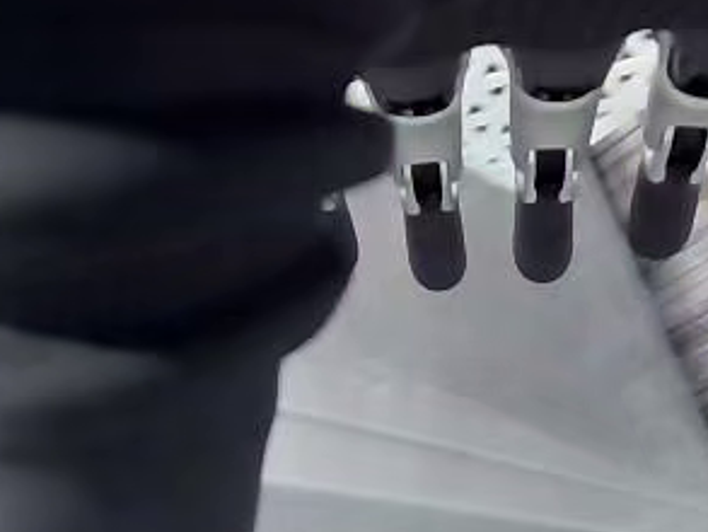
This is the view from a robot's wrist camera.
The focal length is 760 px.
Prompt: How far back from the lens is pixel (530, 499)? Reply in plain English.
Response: Pixel (530, 499) sits 372 mm from the camera.

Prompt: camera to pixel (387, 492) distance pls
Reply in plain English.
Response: The depth of pixel (387, 492) is 309 mm.

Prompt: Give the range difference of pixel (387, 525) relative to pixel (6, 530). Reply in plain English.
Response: Relative to the camera, pixel (387, 525) is deeper than pixel (6, 530) by 259 mm.

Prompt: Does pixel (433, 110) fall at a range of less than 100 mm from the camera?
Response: no

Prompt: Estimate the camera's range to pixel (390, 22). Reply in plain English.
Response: The picture puts pixel (390, 22) at a depth of 64 mm.

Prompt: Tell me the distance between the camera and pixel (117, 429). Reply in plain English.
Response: Relative to the camera, pixel (117, 429) sits at a depth of 64 mm.

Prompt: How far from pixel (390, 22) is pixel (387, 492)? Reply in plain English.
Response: Pixel (390, 22) lies at a distance from pixel (387, 492) of about 270 mm.

